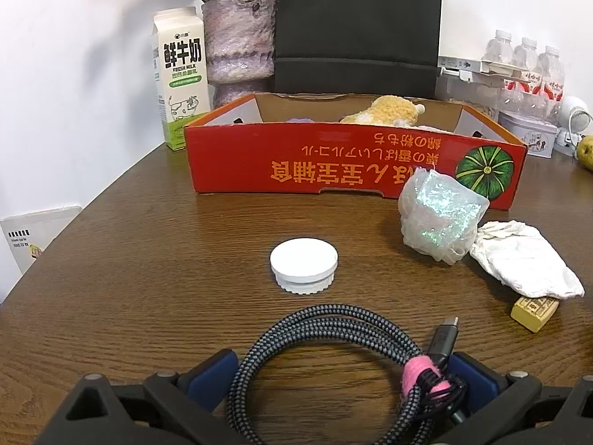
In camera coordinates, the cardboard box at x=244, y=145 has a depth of 27.8 cm.
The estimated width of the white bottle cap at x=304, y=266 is 3.8 cm.
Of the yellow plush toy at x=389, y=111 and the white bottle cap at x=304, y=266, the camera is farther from the yellow plush toy.
